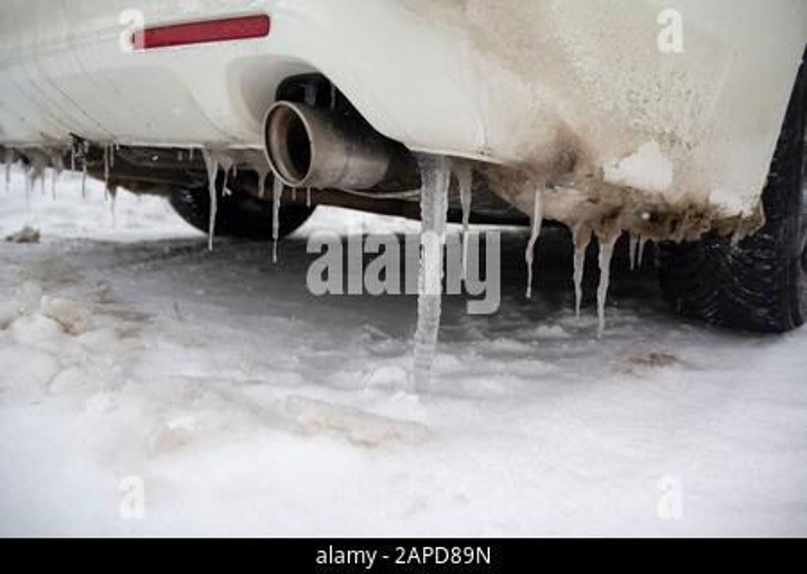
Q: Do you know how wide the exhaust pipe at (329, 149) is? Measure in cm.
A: 6.9 centimetres
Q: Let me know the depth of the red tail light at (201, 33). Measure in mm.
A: 1003 millimetres
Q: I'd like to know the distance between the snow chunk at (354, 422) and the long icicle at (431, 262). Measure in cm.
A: 17.7 centimetres
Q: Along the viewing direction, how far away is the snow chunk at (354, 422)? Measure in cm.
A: 100.6 centimetres
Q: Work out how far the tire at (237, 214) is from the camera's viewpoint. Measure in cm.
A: 209.5 centimetres
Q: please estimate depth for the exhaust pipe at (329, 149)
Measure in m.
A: 1.021 metres
